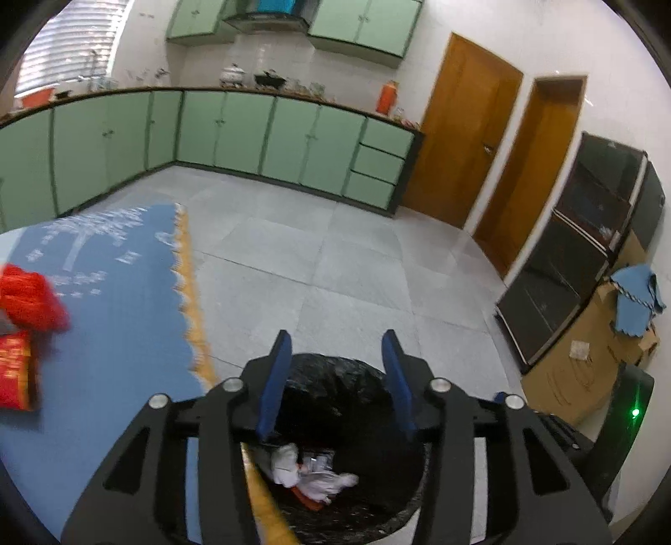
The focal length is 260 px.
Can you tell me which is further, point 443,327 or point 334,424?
point 443,327

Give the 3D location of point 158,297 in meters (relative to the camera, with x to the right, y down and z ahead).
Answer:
(-0.176, 0.022, 0.207)

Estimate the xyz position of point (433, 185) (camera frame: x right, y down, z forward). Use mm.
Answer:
(996, -932, 2436)

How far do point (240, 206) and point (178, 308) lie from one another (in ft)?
5.005

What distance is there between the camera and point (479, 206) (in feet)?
7.998

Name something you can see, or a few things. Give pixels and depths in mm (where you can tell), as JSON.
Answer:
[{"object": "white paper", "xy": [313, 476]}, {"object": "black-lined trash bin", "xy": [336, 390], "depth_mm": 440}]

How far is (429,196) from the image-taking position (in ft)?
8.223

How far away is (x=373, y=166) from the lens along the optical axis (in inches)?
74.66

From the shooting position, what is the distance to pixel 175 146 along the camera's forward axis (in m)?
1.861

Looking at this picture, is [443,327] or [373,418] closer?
[373,418]

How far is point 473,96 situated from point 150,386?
9.614ft

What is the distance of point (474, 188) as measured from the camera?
7.857 ft

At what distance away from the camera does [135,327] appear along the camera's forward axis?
17.0 cm

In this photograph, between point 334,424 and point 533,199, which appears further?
point 533,199

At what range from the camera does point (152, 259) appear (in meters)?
0.241

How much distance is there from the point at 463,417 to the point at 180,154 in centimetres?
269.4

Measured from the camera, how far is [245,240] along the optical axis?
4.138ft

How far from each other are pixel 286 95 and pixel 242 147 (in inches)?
22.84
